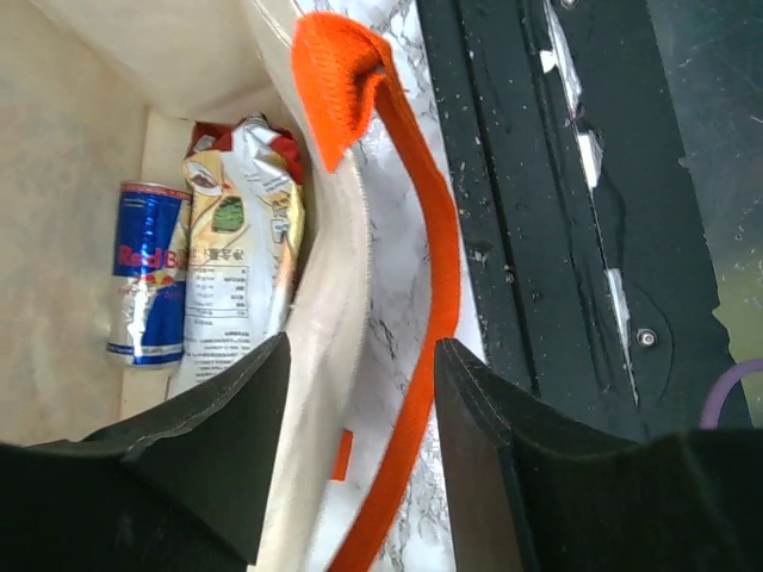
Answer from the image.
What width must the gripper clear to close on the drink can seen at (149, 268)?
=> 0.052 meters.
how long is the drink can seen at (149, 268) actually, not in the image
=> 0.135 meters.
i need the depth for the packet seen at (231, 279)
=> 0.352 meters.
